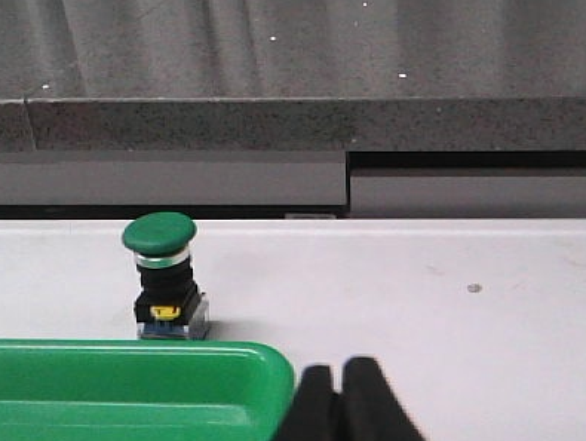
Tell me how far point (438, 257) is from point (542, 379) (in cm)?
13.1

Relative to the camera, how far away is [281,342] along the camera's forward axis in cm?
42.1

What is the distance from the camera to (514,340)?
40.5 centimetres

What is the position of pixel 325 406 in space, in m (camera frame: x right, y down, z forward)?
(0.004, 0.025, 0.097)

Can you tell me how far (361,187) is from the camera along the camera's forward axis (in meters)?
0.54

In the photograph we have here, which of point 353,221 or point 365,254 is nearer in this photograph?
point 365,254

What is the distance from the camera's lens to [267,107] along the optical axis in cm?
50.3

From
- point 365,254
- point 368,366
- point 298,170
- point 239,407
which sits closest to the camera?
point 368,366

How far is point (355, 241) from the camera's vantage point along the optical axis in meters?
0.52

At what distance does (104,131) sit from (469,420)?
0.32 metres

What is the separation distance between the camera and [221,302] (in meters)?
0.46

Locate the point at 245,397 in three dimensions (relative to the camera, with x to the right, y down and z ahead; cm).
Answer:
(-2.4, 9.0, 37.5)

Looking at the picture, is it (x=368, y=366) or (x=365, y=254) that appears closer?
(x=368, y=366)

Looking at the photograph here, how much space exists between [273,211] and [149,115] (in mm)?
117

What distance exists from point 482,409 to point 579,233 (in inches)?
7.68

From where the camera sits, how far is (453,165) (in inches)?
20.43

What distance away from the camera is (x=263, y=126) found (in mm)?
509

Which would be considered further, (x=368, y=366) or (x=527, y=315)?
(x=527, y=315)

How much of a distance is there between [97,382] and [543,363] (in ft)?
0.78

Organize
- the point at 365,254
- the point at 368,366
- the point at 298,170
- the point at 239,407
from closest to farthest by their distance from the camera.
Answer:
the point at 368,366, the point at 239,407, the point at 365,254, the point at 298,170

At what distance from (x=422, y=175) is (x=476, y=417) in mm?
215

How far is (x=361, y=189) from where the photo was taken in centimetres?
54.0

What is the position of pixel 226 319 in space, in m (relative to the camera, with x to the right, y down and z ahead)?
(-0.040, 0.060, 0.445)
